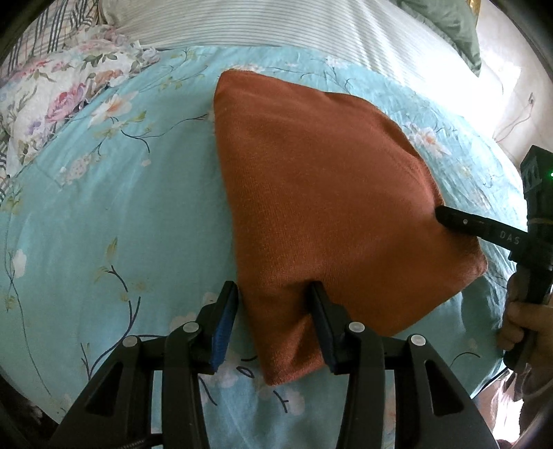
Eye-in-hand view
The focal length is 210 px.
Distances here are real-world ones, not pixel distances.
As the crow flies, point (120, 227) to point (315, 70) is 0.445 m.
The Euclidean distance from point (367, 135) to point (213, 365) measures 0.238 m.
In camera coordinates, point (367, 202) has a depth of 0.146 m.
The scene depth at point (120, 227) is 0.142 m.
The range from the camera to point (239, 105) is 0.184 m.
Comparing how far point (423, 109) and point (367, 135) are from the camera, the nearer is point (367, 135).
In the real scene, point (367, 202) and point (423, 109) are separated by 0.449 m, point to point.
Checking point (315, 70) against point (213, 365), the one with less depth is point (213, 365).
